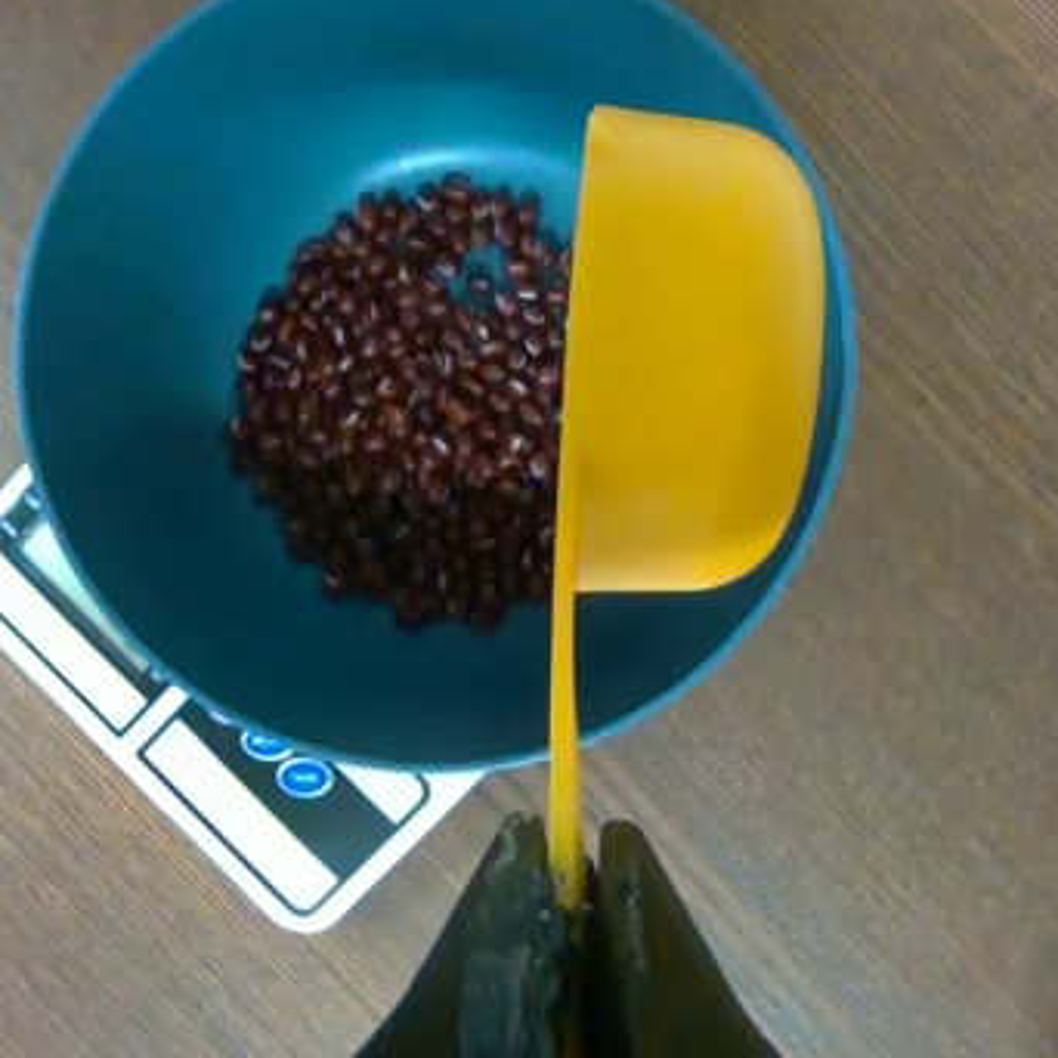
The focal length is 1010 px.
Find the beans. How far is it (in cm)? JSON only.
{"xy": [394, 409], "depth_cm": 25.6}
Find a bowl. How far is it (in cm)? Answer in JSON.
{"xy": [134, 239], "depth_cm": 22.0}
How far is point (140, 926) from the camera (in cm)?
29.8
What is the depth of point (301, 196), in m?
0.253
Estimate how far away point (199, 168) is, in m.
0.227
